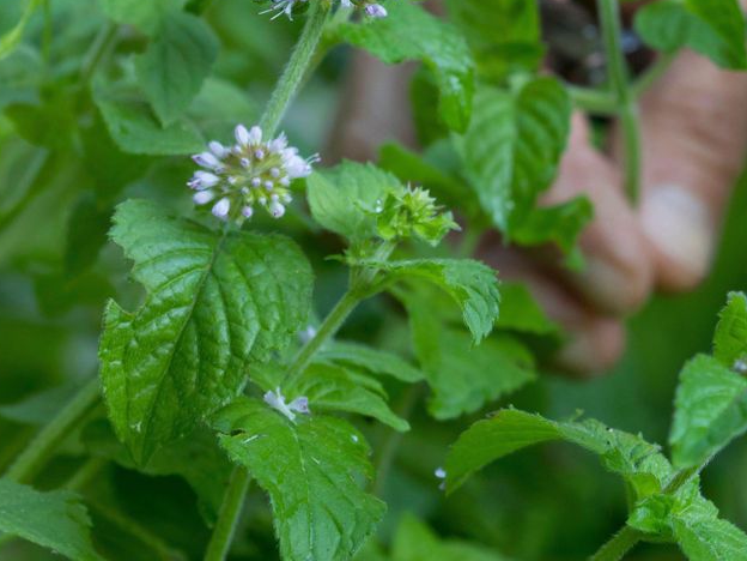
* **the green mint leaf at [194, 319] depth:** 44.1 centimetres
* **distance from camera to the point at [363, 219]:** 45.3 centimetres
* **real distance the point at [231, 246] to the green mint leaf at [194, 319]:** 1.5 centimetres
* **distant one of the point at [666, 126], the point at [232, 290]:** the point at [666, 126]
